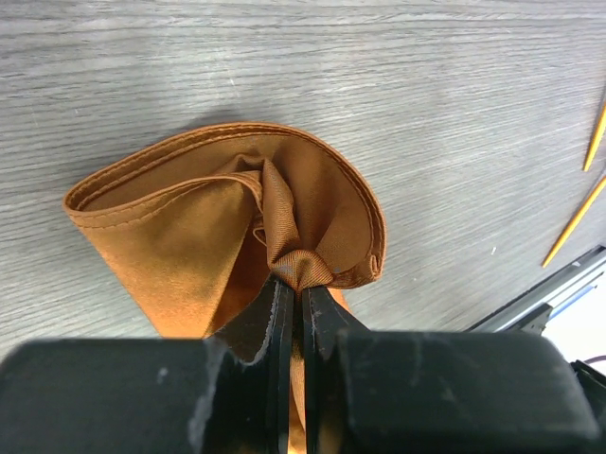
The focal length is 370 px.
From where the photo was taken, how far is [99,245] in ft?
0.395

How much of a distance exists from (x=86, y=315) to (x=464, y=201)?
25.1 cm

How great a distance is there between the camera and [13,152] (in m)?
0.114

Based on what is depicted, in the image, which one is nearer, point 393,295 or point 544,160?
point 393,295

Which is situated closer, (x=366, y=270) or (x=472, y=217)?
(x=366, y=270)

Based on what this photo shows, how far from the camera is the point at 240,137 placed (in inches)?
5.63

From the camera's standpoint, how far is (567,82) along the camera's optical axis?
0.955 feet

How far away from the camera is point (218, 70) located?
0.138m

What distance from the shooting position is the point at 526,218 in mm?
356

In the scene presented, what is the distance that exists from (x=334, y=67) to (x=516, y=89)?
0.531 feet

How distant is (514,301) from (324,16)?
1.355 ft

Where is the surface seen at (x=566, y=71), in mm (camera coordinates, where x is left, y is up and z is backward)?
(-202, 122, -283)

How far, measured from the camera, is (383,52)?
178mm

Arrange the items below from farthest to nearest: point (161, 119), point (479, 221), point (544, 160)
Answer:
1. point (544, 160)
2. point (479, 221)
3. point (161, 119)

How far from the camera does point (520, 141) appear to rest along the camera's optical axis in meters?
0.288

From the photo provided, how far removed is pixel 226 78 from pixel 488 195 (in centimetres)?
23.4

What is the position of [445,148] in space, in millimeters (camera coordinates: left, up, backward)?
(-90, 52, -237)

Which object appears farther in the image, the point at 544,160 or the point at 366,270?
the point at 544,160

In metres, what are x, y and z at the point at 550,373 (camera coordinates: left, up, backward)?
(-0.021, -0.012, -0.032)

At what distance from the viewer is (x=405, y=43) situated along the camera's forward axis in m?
0.183

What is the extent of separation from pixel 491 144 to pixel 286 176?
191 mm

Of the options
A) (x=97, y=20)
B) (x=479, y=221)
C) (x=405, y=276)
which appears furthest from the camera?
(x=479, y=221)

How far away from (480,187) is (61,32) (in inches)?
10.69
